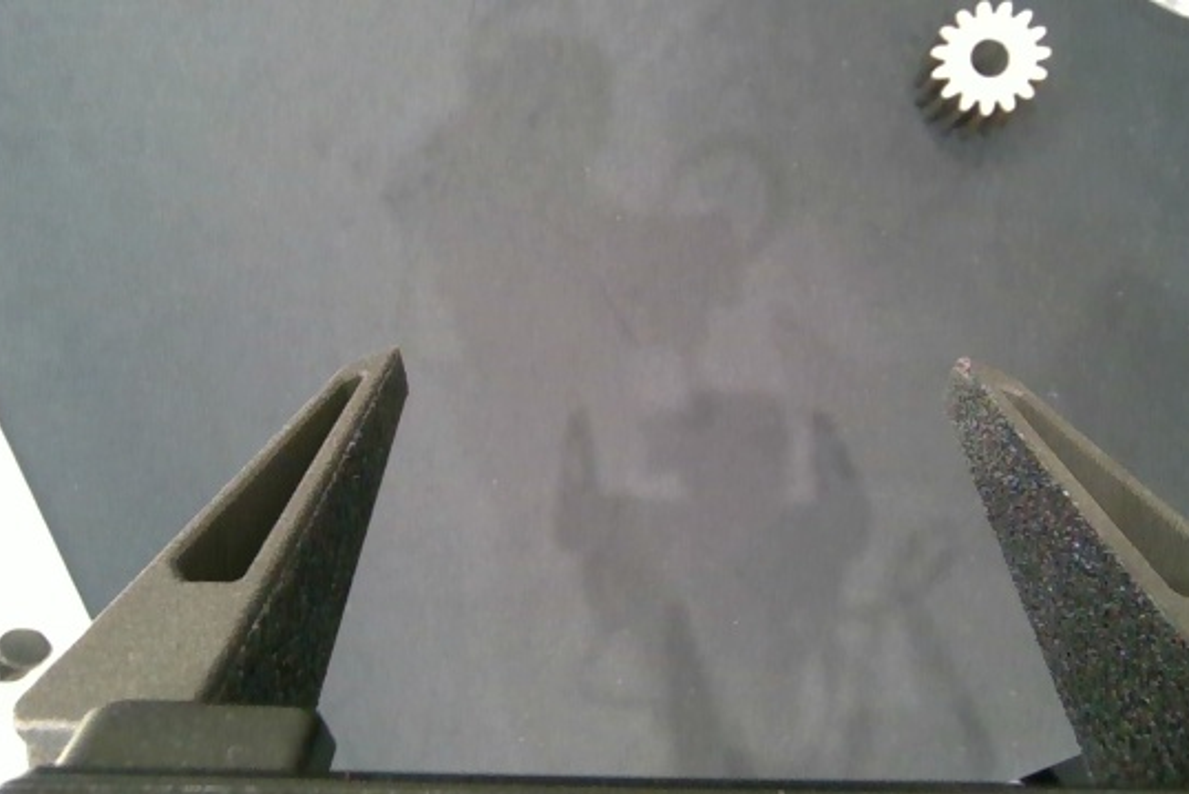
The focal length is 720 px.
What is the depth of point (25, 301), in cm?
34.1
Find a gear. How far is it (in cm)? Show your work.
Position in the image: (982, 74)
Edges: (937, 47), (1033, 85)
Span in the image = sqrt((1033 - 937)**2 + (85 - 47)**2) = 103 px
Actual span ~ 3.9 cm
Distance from the camera = focal length * actual span / span in the image = 720 * 3.9 / 103 = 27.3 cm
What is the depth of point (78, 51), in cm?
33.3
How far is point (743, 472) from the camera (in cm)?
31.0
